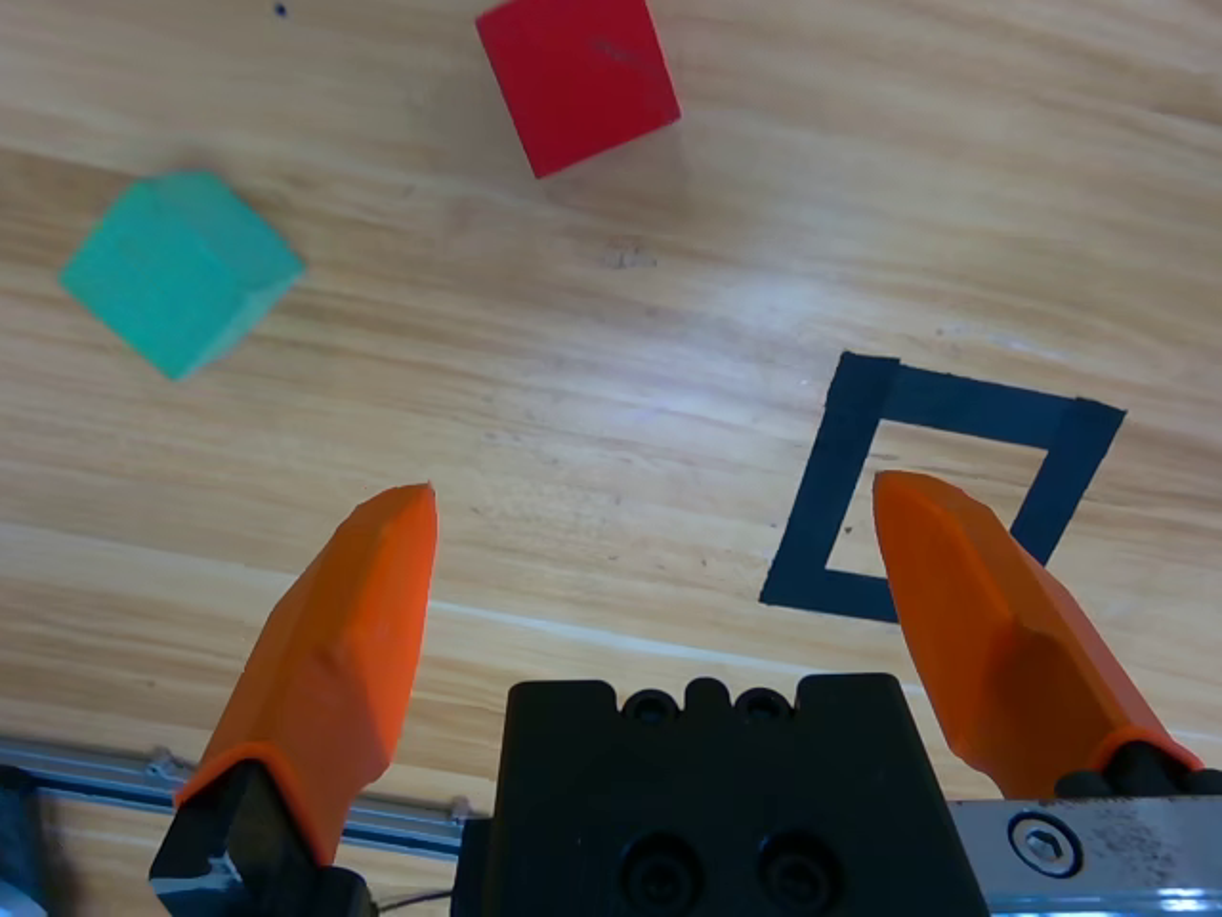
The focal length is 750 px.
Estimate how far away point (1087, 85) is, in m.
0.216
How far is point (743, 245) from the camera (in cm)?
23.8
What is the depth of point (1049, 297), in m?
0.241
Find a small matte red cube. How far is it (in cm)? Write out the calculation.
Position in the image: (579, 65)
Edge pixels: (504, 97), (655, 38)
Apparent size = sqrt((655 - 504)**2 + (97 - 38)**2) = 162 px
Real size ~ 3.9 cm
Depth = focal length * real size / apparent size = 750 * 3.9 / 162 = 18.1 cm
